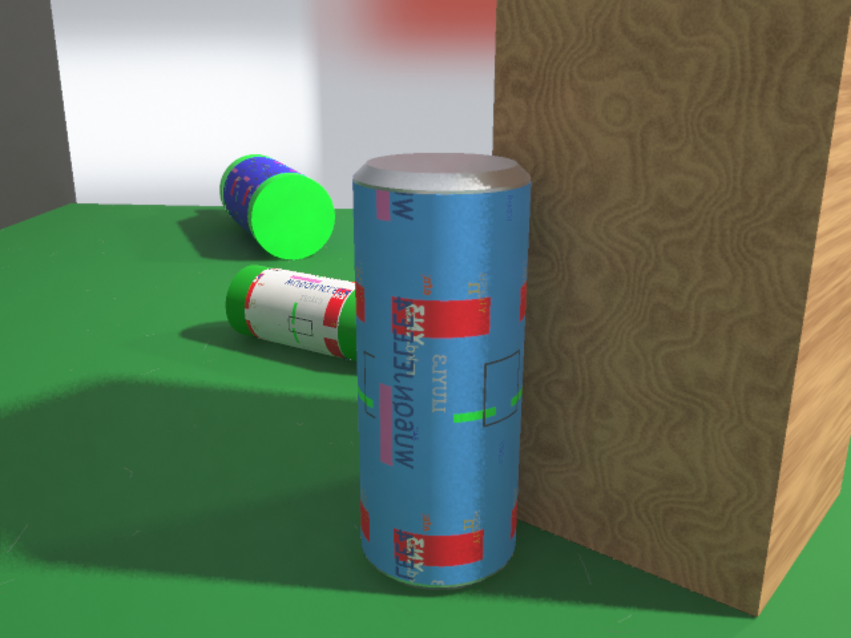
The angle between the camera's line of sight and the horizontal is 18°.
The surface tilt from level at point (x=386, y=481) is 90°.
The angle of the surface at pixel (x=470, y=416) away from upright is 0°.
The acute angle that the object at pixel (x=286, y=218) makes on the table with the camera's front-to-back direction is 23°.
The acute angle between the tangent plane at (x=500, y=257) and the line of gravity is 0°.
